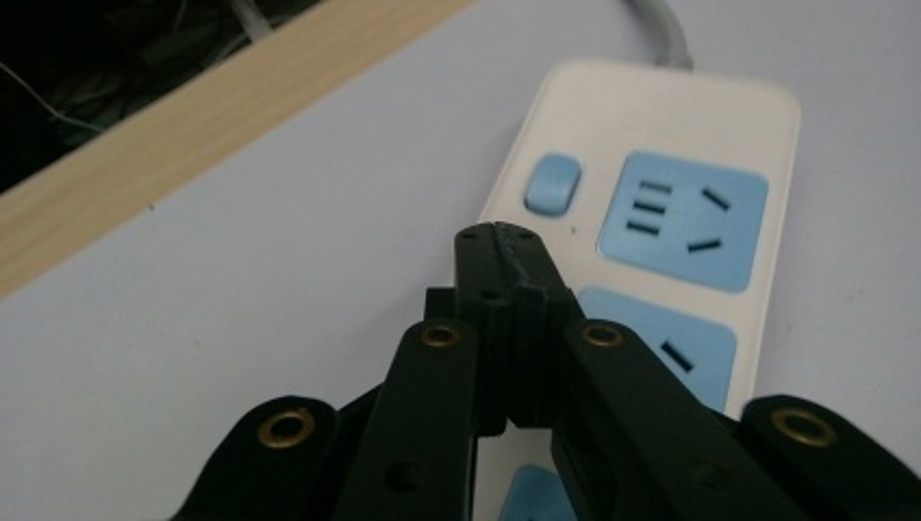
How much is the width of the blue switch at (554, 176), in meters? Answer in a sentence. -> From the image, the width of the blue switch at (554, 176) is estimated at 0.012 m.
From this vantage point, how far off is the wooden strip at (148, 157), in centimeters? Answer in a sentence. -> Relative to the camera, the wooden strip at (148, 157) sits at a depth of 24.4 cm.
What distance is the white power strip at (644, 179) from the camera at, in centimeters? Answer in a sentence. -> The distance from the camera to the white power strip at (644, 179) is 12.4 cm.
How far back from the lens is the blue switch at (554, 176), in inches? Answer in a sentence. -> Seen from the camera, the blue switch at (554, 176) lies at a depth of 5.0 in.
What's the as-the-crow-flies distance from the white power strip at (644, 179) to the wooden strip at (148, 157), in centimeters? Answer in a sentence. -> The 3D distance between the white power strip at (644, 179) and the wooden strip at (148, 157) comes to 24.5 cm.
